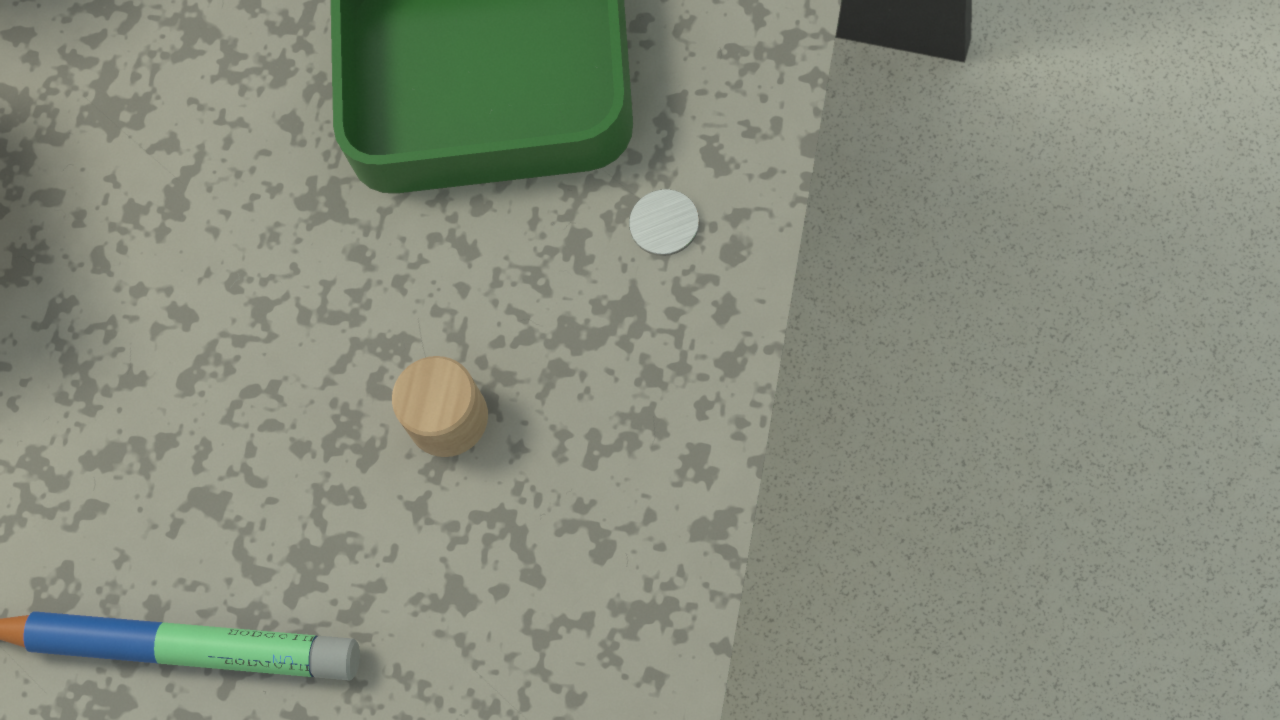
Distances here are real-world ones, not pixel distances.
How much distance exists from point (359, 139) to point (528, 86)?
0.207 ft

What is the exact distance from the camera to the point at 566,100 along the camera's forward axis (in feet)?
2.63

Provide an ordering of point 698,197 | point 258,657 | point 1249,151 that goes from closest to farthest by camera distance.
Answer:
point 258,657, point 698,197, point 1249,151

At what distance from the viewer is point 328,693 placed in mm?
740

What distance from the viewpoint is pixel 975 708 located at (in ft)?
4.83

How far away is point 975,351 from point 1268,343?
196 millimetres

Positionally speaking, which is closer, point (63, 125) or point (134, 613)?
point (134, 613)

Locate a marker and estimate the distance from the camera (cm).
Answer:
[184,644], 73.8 cm

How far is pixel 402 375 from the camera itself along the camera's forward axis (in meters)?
0.75

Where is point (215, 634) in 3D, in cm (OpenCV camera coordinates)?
(-13.8, 8.9, 73.9)

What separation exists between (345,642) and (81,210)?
196mm

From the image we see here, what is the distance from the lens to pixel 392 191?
2.619 feet

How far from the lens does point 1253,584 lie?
4.840 feet

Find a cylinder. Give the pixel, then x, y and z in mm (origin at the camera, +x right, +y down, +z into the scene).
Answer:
(440, 406), at (-65, 15, 743)

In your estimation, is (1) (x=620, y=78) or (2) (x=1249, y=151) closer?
(1) (x=620, y=78)

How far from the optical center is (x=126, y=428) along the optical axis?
782mm

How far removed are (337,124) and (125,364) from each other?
0.367ft

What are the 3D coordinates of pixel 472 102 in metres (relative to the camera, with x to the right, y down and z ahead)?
(-0.059, -0.091, 0.805)

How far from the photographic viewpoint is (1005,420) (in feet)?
5.04
